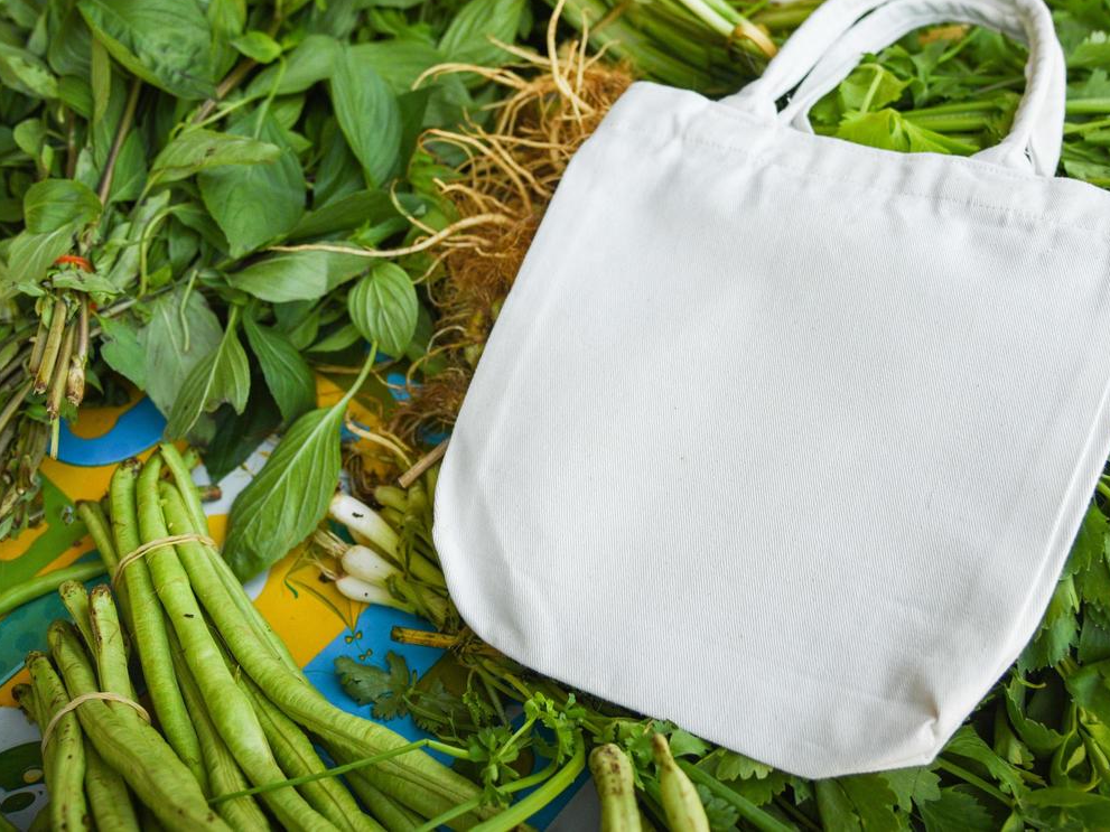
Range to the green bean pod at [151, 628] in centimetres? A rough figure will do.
The z-distance from the camera to the green bean pod at [151, 628] is 52cm.
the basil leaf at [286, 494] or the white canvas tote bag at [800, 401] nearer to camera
Checking the basil leaf at [286, 494] against the white canvas tote bag at [800, 401], the one with less depth is the white canvas tote bag.
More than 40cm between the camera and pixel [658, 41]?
Yes
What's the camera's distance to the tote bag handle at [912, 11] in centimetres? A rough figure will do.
From where the picture was taken, the tote bag handle at [912, 11] is about 62cm away.
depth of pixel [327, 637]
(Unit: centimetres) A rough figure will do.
The distance from the camera to pixel [327, 637] is 57cm.
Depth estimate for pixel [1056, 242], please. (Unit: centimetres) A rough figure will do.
Pixel [1056, 242] has a depth from the camera of 47cm.
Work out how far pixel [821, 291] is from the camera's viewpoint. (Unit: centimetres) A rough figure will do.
Pixel [821, 291] has a depth from the camera of 50cm.
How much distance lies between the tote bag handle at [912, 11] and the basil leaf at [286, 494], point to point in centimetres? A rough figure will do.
Going straight from the tote bag handle at [912, 11] to the basil leaf at [286, 494] covers 40cm.
